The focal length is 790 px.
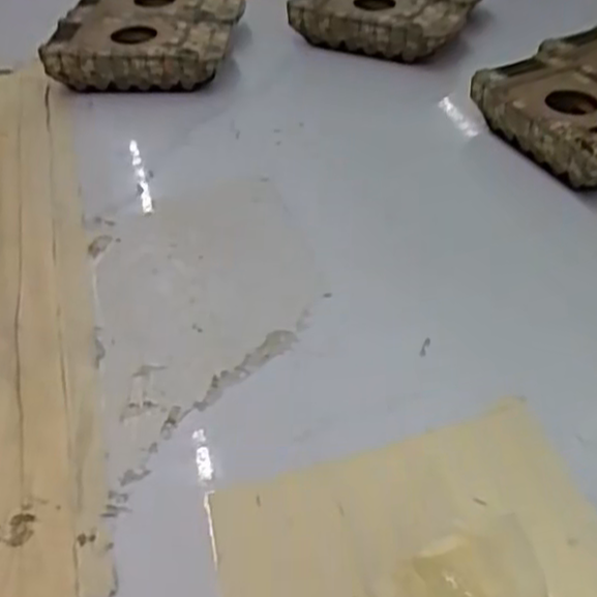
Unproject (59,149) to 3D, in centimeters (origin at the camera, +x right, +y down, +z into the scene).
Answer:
(-11.7, -7.3, 39.2)

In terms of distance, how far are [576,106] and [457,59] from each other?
0.115 meters

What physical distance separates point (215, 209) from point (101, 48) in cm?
12.9

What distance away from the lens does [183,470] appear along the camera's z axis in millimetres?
247

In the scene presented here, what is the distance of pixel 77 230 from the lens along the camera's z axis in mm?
343

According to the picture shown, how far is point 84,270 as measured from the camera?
321 mm

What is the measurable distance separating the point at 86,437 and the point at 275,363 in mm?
68

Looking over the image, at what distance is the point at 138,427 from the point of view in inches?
10.22

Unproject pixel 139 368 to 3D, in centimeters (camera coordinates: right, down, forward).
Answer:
(-5.6, 2.5, 27.9)

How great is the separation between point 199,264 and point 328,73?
0.169 m

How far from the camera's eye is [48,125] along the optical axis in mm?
410

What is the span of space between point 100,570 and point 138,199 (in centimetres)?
18.1

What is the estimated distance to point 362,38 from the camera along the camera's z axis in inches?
17.58

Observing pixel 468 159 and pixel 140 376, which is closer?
pixel 140 376

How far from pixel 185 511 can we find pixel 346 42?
12.15 inches

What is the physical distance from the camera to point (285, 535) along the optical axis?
22.7 cm

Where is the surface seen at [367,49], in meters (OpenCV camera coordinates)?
(0.040, -0.145, 0.457)

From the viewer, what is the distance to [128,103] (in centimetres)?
42.5

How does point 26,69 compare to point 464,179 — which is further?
point 26,69

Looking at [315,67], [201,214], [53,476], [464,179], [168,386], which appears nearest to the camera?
[53,476]

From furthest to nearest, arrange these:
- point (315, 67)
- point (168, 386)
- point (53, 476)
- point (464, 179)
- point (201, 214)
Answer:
point (315, 67) → point (464, 179) → point (201, 214) → point (168, 386) → point (53, 476)

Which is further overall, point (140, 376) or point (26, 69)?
point (26, 69)

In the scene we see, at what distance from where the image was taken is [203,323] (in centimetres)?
29.3
